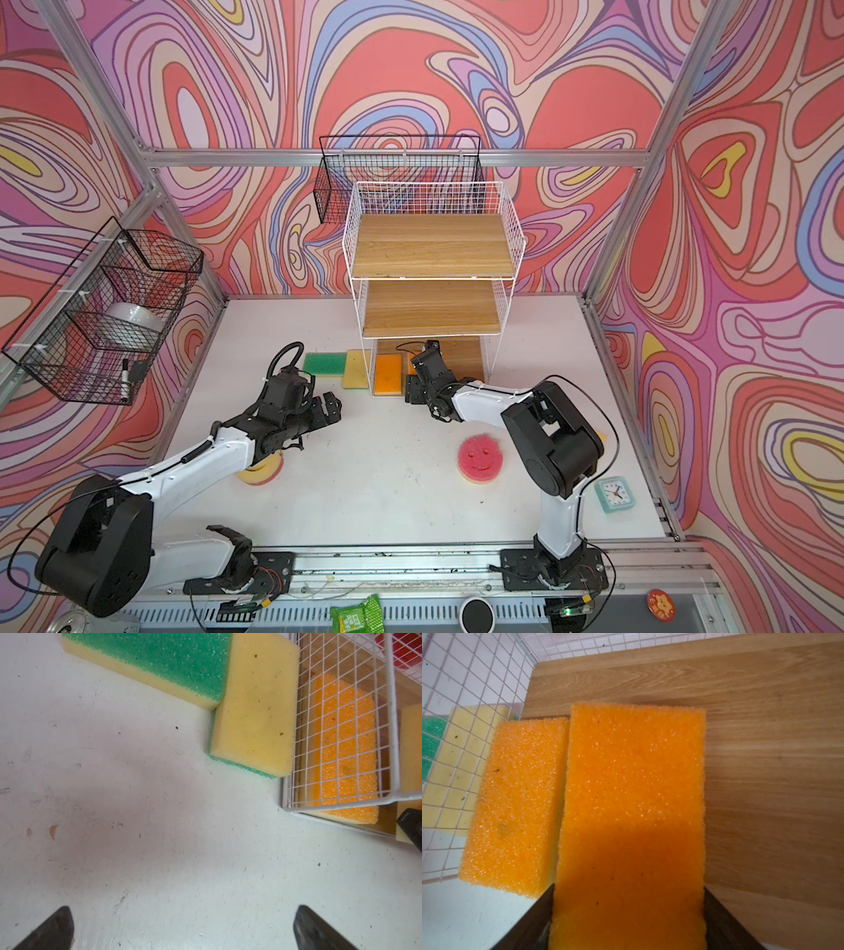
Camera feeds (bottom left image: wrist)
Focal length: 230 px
How far do I need to slide sideways to line up with the yellow sponge at (255,695)?
A) right 61 millimeters B) left 61 millimeters
A)

how far do the fingers have to go forward to get to the yellow sponge at (255,695)
A) 132 millimeters B) 215 millimeters
A)

